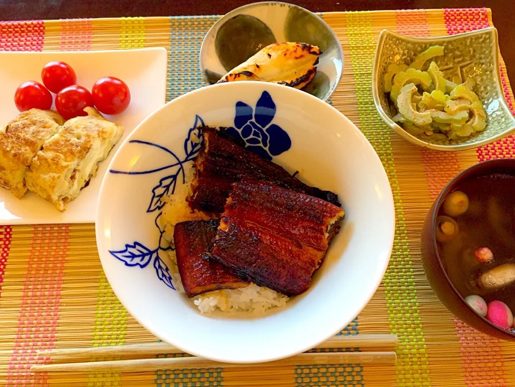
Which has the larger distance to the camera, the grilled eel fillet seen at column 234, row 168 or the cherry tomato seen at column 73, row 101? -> The cherry tomato
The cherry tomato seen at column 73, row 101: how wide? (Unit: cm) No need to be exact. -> 2 cm
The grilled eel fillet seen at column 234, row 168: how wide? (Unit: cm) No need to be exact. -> 4 cm
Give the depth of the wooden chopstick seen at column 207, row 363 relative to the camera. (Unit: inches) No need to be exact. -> 12 in
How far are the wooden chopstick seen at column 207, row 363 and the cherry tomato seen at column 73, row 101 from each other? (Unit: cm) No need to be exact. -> 20 cm
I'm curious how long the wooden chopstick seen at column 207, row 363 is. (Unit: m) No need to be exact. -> 0.21 m
